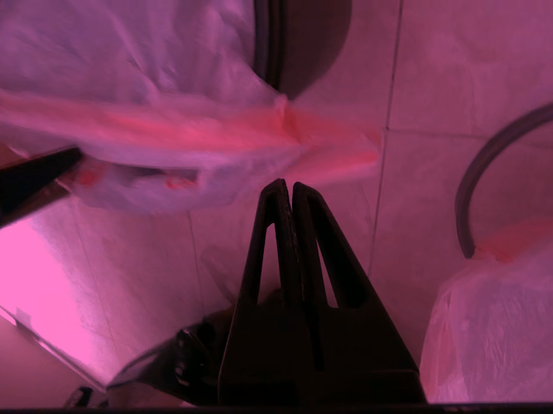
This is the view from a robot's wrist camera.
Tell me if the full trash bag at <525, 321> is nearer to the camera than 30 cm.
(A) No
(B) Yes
(B)
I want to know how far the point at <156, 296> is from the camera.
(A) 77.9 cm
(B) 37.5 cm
(A)
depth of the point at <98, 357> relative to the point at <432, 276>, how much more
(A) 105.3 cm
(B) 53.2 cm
(B)
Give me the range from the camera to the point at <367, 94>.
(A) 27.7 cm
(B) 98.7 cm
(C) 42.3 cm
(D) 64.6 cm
(C)
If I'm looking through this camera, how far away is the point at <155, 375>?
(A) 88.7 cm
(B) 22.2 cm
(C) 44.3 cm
(C)
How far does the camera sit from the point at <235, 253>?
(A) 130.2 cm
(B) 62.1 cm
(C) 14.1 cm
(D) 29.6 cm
(B)
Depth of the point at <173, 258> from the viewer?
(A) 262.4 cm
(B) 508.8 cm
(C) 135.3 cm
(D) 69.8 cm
(D)
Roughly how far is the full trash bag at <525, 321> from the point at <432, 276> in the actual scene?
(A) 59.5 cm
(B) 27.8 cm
(B)
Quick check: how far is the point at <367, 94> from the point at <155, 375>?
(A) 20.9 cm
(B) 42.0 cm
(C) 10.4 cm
(B)
